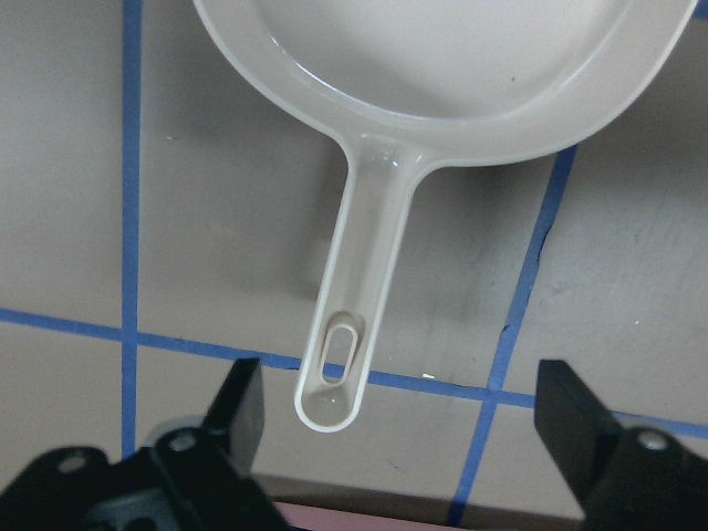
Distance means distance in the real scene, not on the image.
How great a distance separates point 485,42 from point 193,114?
0.551 ft

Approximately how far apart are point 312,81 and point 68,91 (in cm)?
14.8

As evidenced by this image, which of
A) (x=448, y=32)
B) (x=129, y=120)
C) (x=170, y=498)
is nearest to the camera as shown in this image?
(x=170, y=498)

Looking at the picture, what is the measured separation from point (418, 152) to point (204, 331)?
18.2 centimetres

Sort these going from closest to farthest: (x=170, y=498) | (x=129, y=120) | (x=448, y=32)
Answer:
(x=170, y=498) < (x=448, y=32) < (x=129, y=120)

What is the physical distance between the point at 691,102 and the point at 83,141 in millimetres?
351

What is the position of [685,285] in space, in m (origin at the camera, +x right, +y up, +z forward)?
(0.198, -0.013, 0.310)

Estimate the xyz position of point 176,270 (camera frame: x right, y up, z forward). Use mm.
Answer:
(-116, -4, 327)

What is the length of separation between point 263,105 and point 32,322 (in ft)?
0.700

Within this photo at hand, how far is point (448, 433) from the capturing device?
1.138 feet

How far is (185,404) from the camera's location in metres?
0.350

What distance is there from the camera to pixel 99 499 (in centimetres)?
8.6

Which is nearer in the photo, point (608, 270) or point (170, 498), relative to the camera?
point (170, 498)

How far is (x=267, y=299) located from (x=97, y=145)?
0.450 ft

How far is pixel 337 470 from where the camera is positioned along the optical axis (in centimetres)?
35.8

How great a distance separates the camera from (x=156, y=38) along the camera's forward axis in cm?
28.9

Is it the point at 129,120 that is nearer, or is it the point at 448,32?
the point at 448,32

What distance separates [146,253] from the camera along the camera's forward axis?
1.063 feet

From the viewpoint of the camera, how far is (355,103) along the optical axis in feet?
0.905

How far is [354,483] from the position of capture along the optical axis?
36.1 cm

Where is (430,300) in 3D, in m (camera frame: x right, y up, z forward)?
(0.045, -0.023, 0.323)

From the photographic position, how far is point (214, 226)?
1.042ft

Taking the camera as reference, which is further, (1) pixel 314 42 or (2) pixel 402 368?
(2) pixel 402 368
